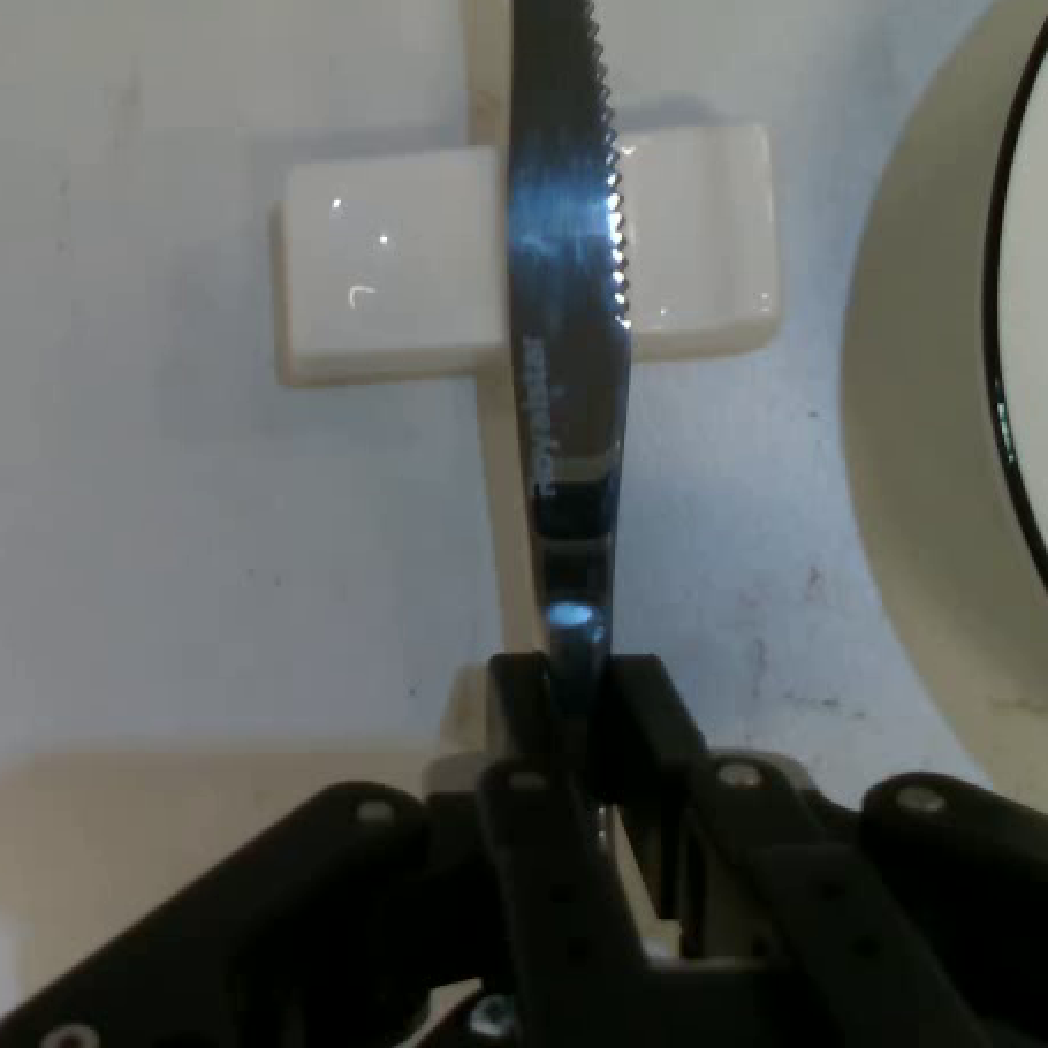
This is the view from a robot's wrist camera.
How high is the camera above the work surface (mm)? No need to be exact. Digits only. 224
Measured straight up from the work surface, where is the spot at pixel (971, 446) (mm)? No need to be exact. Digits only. 0
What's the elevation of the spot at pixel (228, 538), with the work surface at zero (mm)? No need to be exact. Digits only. 0
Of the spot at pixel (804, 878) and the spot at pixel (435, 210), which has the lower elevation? spot at pixel (435, 210)
